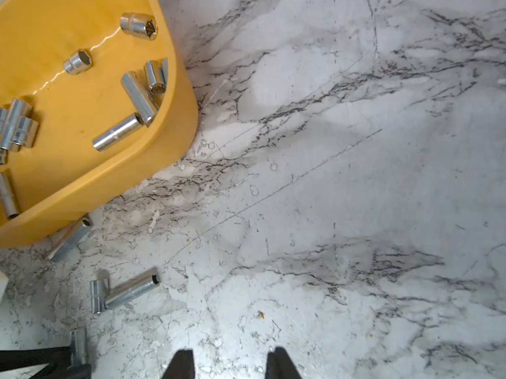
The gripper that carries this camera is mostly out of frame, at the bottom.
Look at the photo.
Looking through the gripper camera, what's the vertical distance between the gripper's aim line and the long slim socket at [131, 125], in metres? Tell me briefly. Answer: Move 0.043 meters up.
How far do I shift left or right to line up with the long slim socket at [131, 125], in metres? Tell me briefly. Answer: That's 0.087 meters to the left.
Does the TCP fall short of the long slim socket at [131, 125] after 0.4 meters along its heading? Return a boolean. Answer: false
